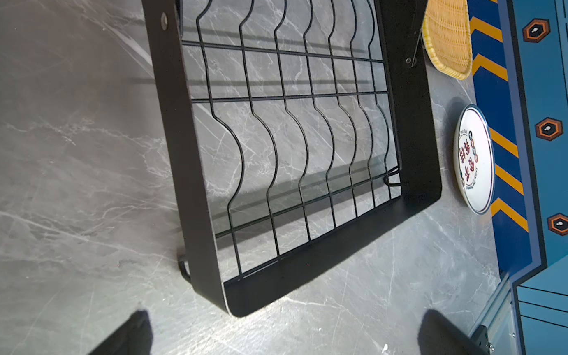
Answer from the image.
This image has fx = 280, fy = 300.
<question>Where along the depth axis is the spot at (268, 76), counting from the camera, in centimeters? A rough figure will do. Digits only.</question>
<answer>25</answer>
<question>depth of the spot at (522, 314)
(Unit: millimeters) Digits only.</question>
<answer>679</answer>
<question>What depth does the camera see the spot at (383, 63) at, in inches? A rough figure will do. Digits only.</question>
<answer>13</answer>
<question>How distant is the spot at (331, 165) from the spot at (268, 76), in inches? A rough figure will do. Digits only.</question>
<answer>4</answer>
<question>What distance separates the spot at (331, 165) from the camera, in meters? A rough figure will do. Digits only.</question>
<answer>0.30</answer>
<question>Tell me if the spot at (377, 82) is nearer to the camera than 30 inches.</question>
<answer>Yes</answer>
